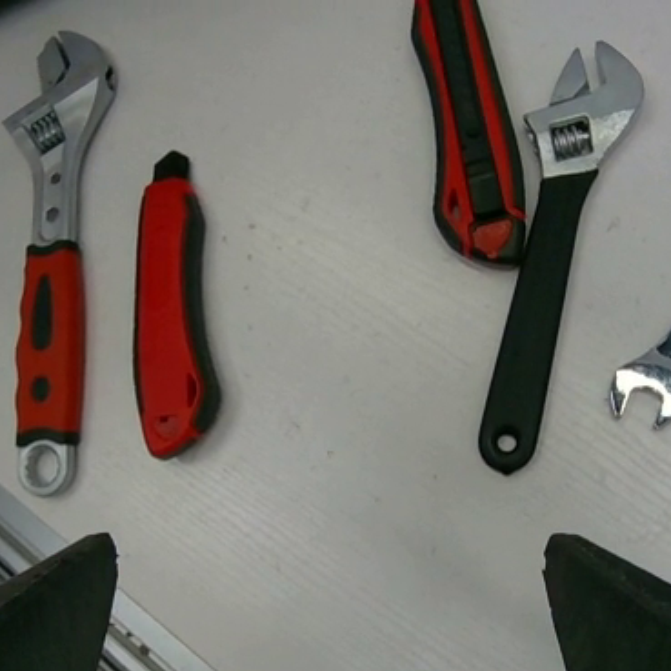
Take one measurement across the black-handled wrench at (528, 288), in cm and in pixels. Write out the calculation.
Real span ≈ 18.5 cm
Endpoints: (480, 447), (604, 42)
Span in the image = √((604 - 480)² + (447 - 42)²) = 424 px
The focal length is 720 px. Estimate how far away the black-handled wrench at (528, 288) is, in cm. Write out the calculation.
Depth = focal length × real span / span in the image = 720 × 18.5 / 424 = 31.4 cm
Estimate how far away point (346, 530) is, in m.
0.32
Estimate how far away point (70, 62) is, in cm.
38.8
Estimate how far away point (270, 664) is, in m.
0.33
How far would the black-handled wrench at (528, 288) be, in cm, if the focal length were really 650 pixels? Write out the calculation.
Depth = focal length × real span / span in the image = 650 × 18.5 / 424 = 28.4 cm
